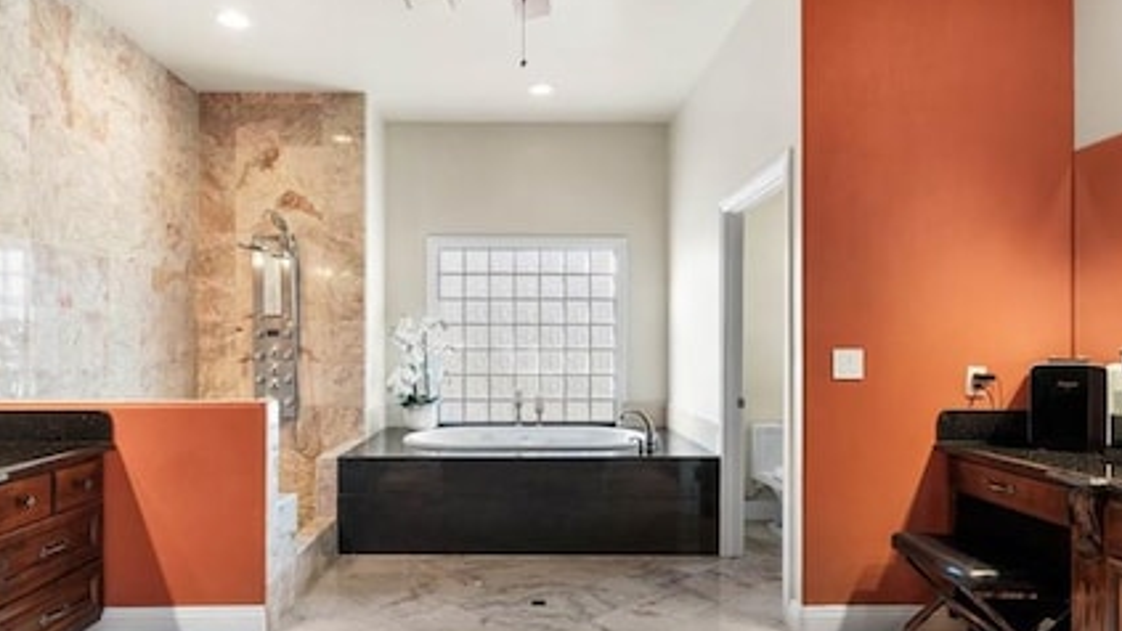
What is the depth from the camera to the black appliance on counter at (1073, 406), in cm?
286.1
